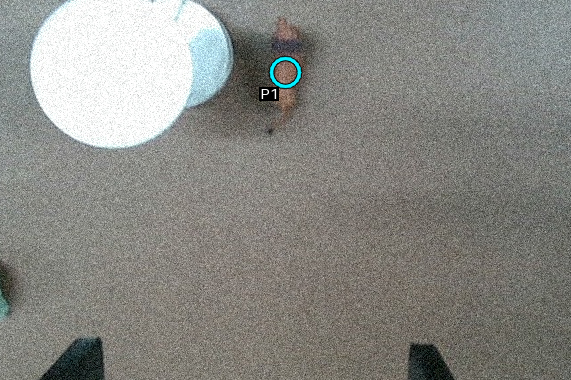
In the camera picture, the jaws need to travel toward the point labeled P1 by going up.
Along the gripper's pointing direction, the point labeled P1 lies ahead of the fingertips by 15in.
